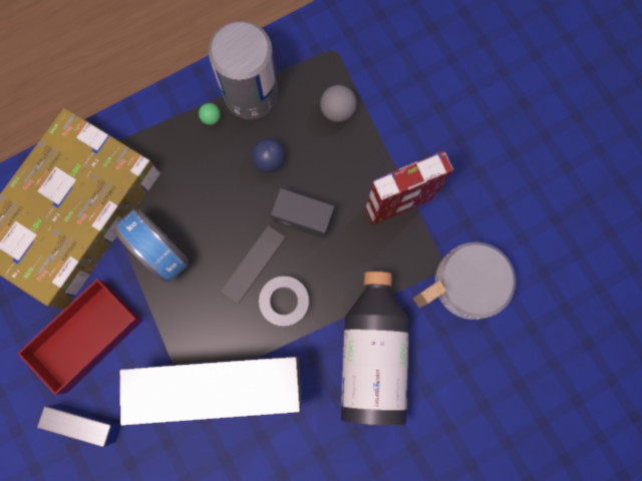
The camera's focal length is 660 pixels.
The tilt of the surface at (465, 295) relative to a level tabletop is 0 deg.
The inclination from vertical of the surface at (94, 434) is 90 deg.
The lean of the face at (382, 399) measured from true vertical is 80 deg.
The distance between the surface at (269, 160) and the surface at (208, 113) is 3.8 inches.
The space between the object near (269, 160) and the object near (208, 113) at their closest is 2.2 inches.
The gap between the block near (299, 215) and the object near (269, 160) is 1.1 inches.
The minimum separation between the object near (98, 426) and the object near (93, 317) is 0.5 inches.
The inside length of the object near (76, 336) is 4.4 inches.
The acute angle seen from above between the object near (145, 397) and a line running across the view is 4 deg.
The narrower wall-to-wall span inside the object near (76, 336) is 2.3 inches.
